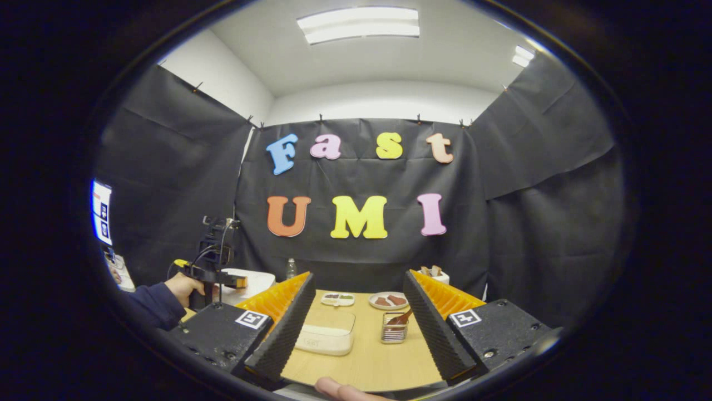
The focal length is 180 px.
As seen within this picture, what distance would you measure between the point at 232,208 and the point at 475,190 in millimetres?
1831

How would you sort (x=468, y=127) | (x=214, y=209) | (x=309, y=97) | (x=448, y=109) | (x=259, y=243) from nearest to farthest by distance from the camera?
(x=214, y=209) → (x=259, y=243) → (x=468, y=127) → (x=448, y=109) → (x=309, y=97)

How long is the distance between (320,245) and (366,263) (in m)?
0.319

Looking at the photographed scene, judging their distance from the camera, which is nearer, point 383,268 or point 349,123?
point 383,268

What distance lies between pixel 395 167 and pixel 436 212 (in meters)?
0.480

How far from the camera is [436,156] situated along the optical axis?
1.294 metres

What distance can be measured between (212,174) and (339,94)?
205.1 centimetres

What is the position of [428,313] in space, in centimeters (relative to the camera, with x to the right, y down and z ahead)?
(4.6, 8.1, 8.8)

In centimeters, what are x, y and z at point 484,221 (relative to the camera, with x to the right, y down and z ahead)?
(91.6, 14.1, 104.7)

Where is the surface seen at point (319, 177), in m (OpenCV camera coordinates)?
(-0.275, -0.220, 1.263)

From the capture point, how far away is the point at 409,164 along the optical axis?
1.298 meters

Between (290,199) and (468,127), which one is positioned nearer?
(290,199)

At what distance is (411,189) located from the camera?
3.989 ft

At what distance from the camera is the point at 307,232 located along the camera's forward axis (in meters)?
1.134

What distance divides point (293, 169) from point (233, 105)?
148.0cm

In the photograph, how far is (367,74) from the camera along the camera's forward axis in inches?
81.79

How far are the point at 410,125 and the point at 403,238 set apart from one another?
1.137 meters

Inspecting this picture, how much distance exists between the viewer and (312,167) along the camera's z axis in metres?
1.284

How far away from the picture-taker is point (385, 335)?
0.374m

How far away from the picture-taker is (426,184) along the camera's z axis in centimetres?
121.5

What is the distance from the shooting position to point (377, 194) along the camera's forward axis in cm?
123.9

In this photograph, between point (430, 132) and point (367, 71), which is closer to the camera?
point (430, 132)

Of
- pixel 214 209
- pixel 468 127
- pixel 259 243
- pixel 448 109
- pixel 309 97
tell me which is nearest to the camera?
pixel 214 209
